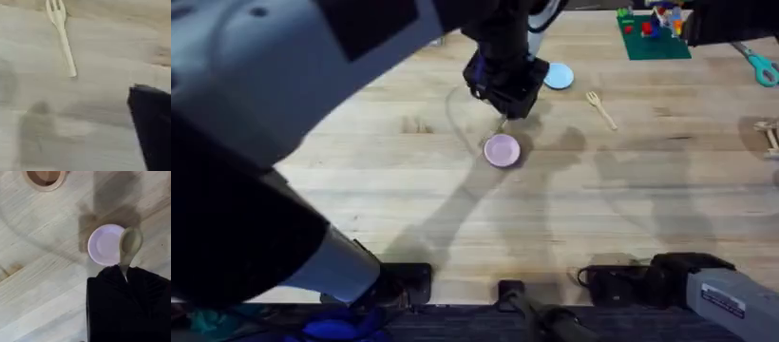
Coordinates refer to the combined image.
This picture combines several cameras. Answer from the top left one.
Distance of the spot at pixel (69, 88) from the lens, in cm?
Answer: Approx. 51.0 centimetres.
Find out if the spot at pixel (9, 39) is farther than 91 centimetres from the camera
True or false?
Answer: False.
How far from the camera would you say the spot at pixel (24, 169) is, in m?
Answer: Approx. 0.493 metres.
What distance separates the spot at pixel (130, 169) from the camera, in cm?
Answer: Approx. 51.1 centimetres.
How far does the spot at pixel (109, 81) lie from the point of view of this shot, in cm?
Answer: Approx. 51.7 centimetres.
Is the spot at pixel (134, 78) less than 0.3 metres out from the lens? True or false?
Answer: False.
